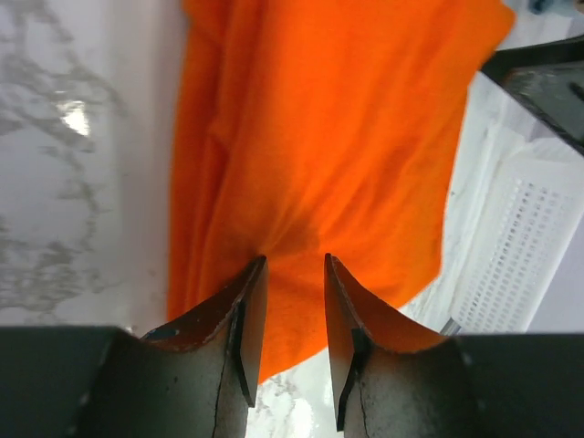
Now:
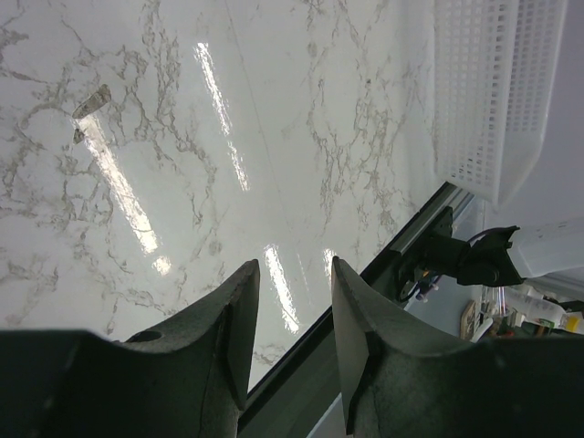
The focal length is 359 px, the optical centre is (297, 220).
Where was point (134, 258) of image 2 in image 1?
out of view
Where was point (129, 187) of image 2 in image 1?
out of view
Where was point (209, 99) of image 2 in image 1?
hidden
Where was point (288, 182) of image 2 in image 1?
hidden
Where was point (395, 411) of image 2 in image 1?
on the gripper
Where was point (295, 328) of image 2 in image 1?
out of view
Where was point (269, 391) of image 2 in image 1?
out of view
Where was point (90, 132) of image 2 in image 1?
hidden
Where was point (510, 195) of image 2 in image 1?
hidden
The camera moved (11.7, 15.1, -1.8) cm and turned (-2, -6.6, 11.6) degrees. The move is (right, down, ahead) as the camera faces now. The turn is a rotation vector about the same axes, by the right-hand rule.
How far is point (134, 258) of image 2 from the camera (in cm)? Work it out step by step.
Match in image 1: out of view, so can't triangulate
Estimated depth ≈ 24.2 cm
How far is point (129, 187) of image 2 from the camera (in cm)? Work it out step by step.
Match in image 1: out of view, so can't triangulate
Estimated depth ≈ 22.9 cm
